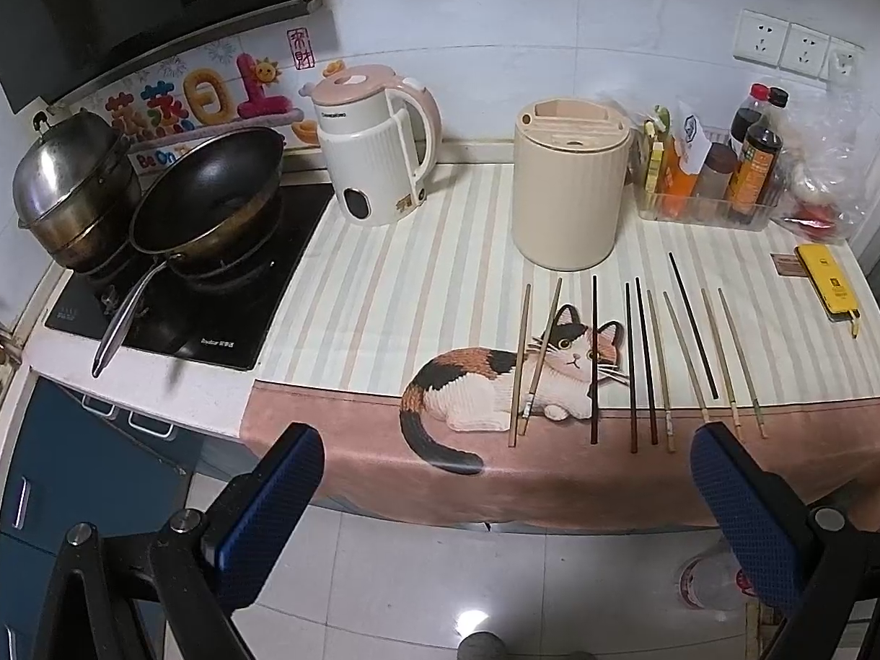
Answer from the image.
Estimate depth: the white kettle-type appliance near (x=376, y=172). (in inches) 23.0in.
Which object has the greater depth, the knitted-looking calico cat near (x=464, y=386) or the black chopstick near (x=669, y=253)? The black chopstick.
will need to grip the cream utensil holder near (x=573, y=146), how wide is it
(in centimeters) 12.8cm.
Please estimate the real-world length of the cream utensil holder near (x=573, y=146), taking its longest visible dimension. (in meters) 0.225m.
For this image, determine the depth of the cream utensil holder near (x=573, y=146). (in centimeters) 45.0cm.
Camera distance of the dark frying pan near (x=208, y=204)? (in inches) 24.6in.
